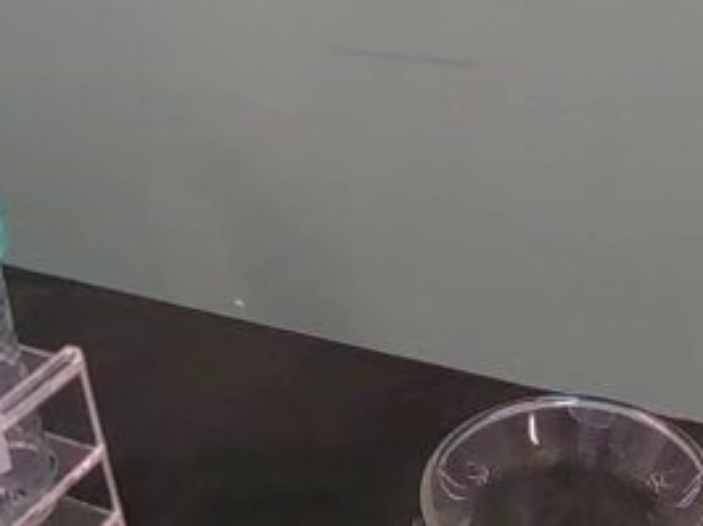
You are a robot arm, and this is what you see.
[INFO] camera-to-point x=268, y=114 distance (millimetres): 874
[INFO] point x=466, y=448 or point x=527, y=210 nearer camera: point x=466, y=448
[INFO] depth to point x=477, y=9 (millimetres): 731
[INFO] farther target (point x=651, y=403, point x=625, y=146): point x=651, y=403
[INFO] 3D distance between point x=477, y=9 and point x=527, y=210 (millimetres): 166
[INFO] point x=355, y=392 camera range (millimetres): 417
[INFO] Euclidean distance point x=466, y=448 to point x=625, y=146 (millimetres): 613
